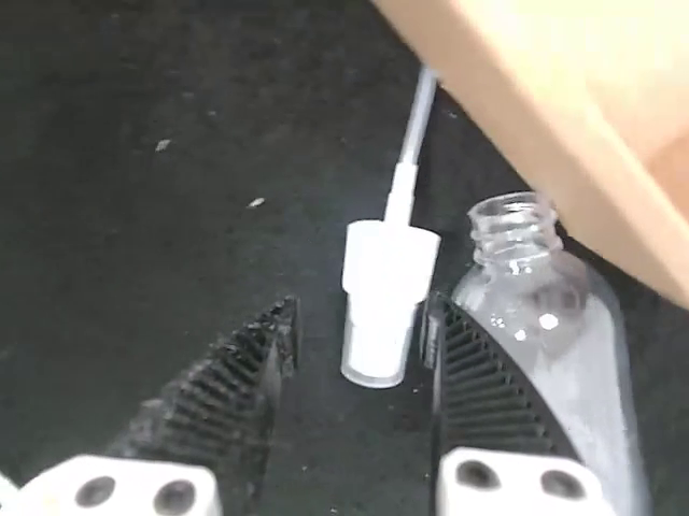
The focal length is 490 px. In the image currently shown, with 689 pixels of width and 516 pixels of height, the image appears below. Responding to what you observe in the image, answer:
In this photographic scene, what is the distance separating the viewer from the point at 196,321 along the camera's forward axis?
0.477 ft

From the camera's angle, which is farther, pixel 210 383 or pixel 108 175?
pixel 108 175

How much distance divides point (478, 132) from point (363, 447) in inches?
4.14

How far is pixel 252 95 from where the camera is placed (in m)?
0.12

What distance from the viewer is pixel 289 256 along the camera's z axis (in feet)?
0.45

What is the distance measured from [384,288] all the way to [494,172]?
0.148ft

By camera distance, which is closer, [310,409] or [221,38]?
[221,38]

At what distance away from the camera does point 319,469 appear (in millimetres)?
164

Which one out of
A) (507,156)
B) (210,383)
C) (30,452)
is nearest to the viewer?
(210,383)

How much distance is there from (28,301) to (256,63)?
0.313 ft

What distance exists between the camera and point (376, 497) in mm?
168

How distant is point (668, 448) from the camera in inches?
6.47

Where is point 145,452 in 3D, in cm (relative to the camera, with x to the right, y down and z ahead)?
(-3.2, 3.4, 8.3)

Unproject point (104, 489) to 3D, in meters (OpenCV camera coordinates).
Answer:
(-0.035, 0.036, 0.075)

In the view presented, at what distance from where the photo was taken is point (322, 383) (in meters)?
0.15

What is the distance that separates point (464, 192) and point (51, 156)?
0.11 meters

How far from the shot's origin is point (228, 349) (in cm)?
10.9

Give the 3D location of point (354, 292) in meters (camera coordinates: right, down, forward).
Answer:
(0.004, 0.011, 0.123)

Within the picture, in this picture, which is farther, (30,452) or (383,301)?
(30,452)

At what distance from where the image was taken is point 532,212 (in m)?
0.12

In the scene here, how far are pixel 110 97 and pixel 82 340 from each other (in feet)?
0.24

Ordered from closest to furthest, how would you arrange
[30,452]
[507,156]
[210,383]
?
[210,383]
[507,156]
[30,452]

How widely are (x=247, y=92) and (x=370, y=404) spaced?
10.0 centimetres
